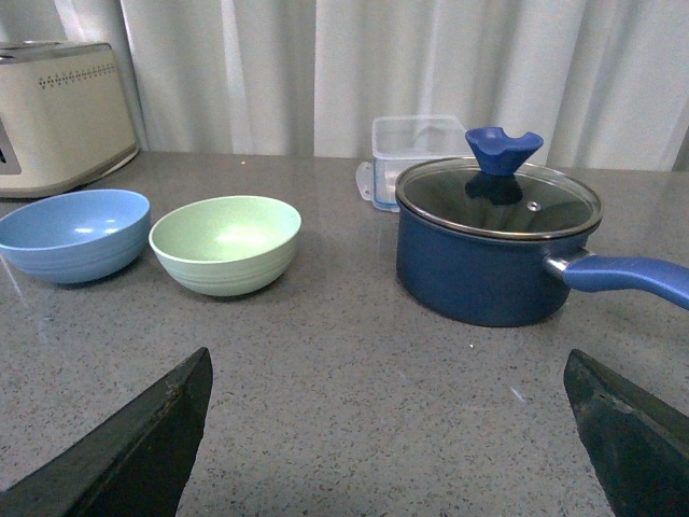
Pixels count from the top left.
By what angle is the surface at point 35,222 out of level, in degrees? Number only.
65
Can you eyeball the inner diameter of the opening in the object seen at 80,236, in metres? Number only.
0.126
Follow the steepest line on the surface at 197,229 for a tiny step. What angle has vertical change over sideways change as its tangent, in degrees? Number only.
65
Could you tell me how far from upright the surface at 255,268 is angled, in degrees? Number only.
12
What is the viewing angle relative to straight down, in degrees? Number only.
60
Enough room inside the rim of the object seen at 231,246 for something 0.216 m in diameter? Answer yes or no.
no
